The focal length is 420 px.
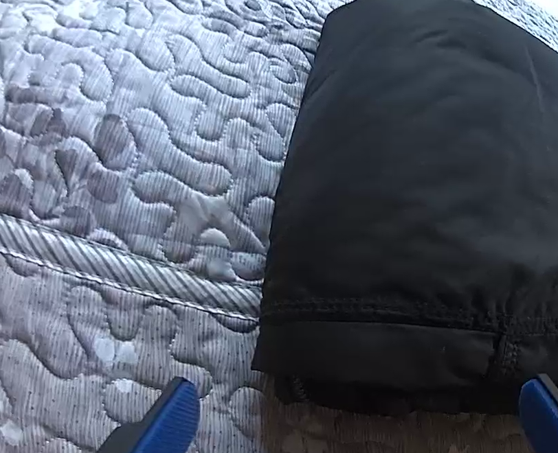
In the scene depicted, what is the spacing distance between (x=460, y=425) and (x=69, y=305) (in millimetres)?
208

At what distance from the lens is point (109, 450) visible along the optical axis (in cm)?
8.0

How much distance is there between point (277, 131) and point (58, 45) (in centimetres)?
14.4

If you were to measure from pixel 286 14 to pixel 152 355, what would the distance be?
25.4cm

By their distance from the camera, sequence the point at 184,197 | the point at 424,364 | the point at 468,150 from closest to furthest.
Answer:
the point at 424,364, the point at 468,150, the point at 184,197

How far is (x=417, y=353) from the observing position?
0.457 feet

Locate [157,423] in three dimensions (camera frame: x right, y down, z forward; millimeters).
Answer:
(-32, 47, 93)

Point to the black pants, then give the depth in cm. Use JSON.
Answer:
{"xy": [449, 185], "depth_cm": 15.6}

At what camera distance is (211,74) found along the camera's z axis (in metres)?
0.236

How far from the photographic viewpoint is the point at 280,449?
16.6cm

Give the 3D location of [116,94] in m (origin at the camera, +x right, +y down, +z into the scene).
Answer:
(-0.089, -0.071, 0.207)

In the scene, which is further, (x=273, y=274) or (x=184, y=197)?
(x=184, y=197)

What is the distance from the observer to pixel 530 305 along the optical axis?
0.146 m

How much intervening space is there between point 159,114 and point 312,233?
0.111 meters

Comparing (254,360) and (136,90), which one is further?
(136,90)

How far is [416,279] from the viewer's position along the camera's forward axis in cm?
14.4

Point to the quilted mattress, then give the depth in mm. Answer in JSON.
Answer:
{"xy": [50, 103], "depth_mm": 190}

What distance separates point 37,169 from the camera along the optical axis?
17.7 cm

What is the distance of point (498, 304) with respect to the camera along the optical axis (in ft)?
0.471
